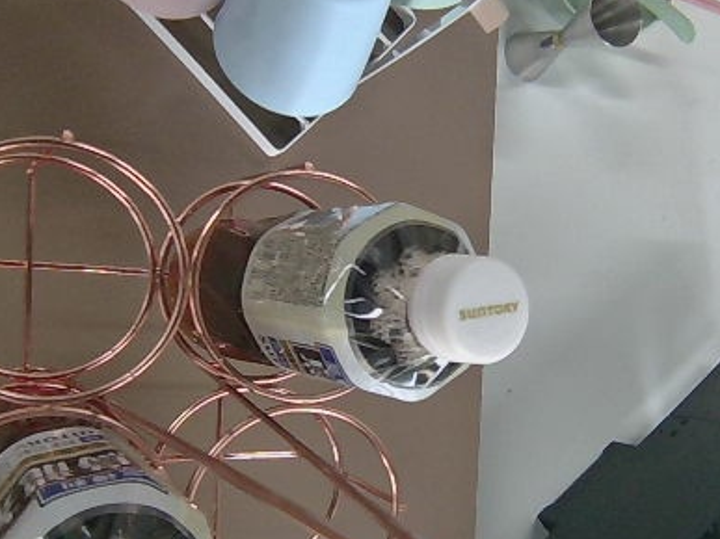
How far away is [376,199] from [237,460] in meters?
0.19

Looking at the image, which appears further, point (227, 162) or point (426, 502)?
point (426, 502)

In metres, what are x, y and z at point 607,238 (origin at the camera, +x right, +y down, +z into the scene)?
(0.221, -0.028, 0.764)

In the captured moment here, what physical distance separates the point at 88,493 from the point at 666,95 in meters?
0.68

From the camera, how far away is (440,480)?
1.913ft

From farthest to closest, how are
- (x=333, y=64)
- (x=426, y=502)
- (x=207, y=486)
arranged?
(x=426, y=502) > (x=207, y=486) > (x=333, y=64)

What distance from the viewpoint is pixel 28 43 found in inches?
19.53

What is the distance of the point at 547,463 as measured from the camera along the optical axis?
72.9cm

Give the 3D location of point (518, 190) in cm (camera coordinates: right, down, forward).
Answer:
(13.3, -6.7, 72.9)

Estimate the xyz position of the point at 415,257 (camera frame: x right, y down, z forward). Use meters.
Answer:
(0.018, -0.004, 0.279)

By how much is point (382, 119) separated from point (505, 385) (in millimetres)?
264

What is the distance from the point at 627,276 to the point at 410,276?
0.55 meters

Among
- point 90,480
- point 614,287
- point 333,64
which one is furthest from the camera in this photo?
point 614,287

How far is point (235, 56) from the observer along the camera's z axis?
0.39 meters

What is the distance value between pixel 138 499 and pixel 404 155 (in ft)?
1.18

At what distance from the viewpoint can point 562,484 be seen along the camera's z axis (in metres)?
0.73

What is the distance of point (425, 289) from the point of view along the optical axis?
266mm

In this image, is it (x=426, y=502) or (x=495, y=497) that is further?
(x=495, y=497)

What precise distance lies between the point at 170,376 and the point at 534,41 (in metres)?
0.42

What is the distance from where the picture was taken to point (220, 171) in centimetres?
53.5

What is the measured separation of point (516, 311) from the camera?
268 mm

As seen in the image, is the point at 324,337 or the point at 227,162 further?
the point at 227,162

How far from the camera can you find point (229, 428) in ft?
1.74
